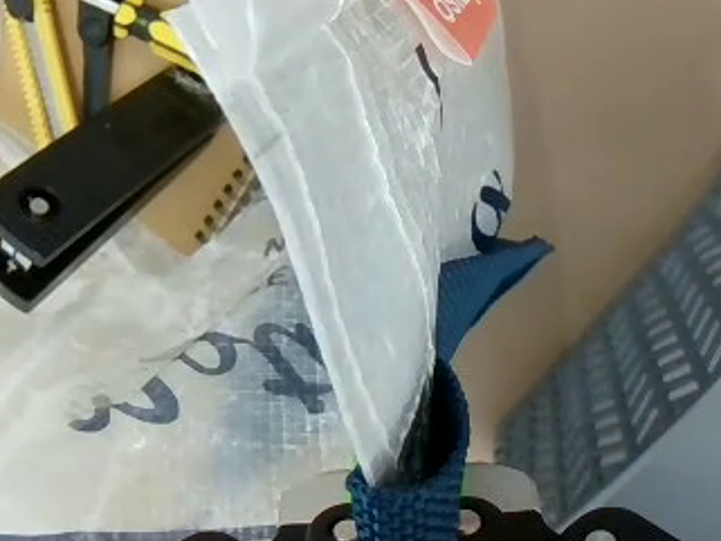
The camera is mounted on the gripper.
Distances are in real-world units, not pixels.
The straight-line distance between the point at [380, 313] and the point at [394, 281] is 0.5 centimetres.
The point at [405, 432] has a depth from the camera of 9.8 centimetres.
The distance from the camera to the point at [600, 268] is 31.1 centimetres.
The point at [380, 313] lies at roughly 9.9 centimetres from the camera.
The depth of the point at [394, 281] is 10.1 centimetres.
